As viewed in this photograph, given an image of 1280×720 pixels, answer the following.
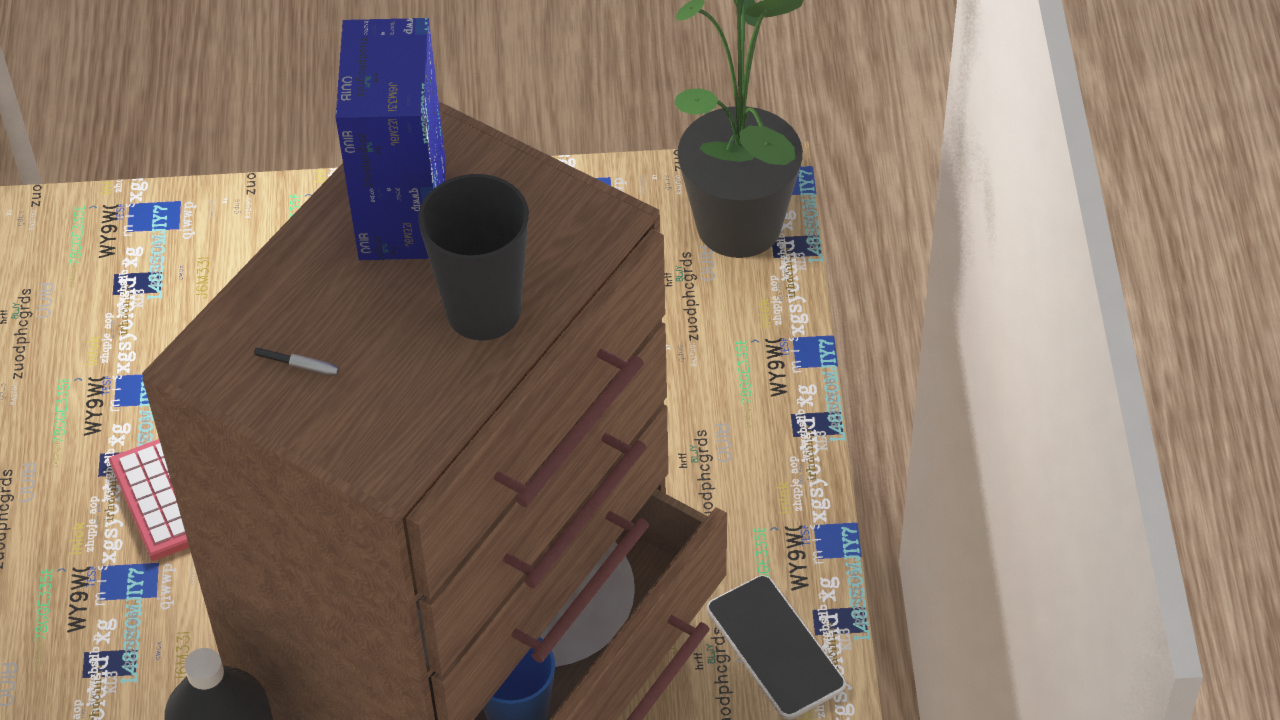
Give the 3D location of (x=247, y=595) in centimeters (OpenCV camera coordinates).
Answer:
(-32.5, 19.5, 224.2)

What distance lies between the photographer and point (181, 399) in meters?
2.041

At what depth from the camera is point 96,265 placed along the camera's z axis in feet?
9.437

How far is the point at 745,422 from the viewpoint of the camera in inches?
107.71

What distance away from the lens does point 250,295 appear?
210.1 centimetres

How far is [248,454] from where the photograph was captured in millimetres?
2040

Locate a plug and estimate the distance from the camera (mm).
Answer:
[300, 362], 2049 mm

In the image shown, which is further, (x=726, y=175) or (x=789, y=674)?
(x=726, y=175)

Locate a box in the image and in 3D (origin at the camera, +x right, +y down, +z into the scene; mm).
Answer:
[389,132], at (-185, -168, 2001)

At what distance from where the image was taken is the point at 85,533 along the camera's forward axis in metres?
2.671

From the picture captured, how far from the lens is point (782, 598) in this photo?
2599 millimetres

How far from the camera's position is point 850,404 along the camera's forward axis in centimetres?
383.6

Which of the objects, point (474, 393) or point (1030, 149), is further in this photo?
point (1030, 149)

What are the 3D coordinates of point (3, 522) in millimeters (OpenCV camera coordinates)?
(-630, 161, 2680)

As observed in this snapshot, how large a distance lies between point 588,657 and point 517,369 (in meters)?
0.459

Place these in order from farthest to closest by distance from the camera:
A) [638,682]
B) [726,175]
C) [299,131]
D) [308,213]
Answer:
[299,131], [726,175], [638,682], [308,213]

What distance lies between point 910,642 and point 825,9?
3.861 ft

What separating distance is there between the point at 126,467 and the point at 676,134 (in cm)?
162.6

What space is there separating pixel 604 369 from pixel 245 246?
83.4 centimetres
